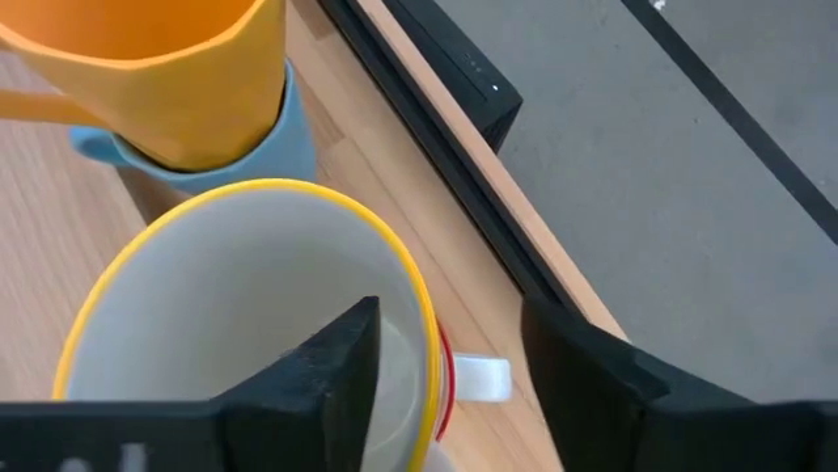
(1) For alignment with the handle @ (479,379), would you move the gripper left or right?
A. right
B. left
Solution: A
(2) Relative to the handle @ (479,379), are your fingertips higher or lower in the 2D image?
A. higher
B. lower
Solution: A
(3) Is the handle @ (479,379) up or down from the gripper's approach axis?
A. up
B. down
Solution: B
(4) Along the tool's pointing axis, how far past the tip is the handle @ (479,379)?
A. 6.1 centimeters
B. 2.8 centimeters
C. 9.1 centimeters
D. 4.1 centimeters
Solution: D
